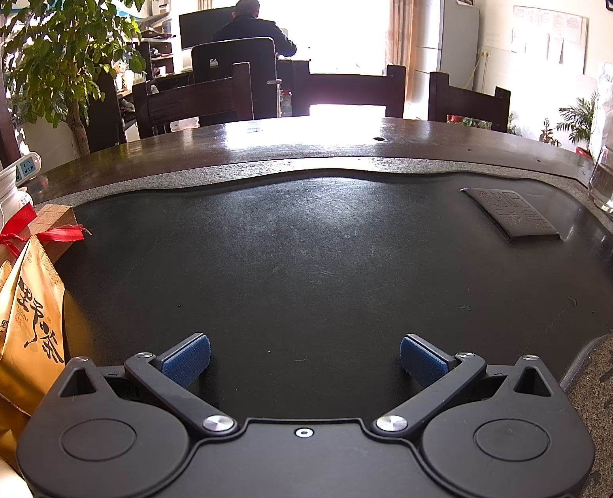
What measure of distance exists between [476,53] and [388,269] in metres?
4.048

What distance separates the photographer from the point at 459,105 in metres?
1.071

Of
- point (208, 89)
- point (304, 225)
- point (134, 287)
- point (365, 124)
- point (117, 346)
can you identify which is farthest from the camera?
point (208, 89)

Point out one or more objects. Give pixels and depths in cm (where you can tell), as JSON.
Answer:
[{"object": "dark stone tea tray", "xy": [304, 247], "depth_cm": 23.1}, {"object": "glass", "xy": [604, 179]}]

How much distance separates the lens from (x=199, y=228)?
0.842 ft

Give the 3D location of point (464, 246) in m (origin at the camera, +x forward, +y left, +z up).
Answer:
(0.229, -0.136, 0.003)

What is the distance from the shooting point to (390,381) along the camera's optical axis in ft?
0.459

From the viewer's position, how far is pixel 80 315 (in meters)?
0.173

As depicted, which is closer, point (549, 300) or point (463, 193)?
point (549, 300)

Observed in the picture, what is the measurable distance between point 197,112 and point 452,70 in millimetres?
3375

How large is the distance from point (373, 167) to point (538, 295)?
0.789ft

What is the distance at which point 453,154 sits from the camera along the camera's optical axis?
1.337ft

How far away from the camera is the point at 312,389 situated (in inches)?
5.51

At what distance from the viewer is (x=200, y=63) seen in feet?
3.339

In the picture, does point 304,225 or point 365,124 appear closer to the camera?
point 304,225

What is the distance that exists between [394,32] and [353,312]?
4153mm

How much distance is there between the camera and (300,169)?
347mm

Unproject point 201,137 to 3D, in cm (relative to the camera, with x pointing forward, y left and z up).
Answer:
(48.5, 18.8, 20.3)
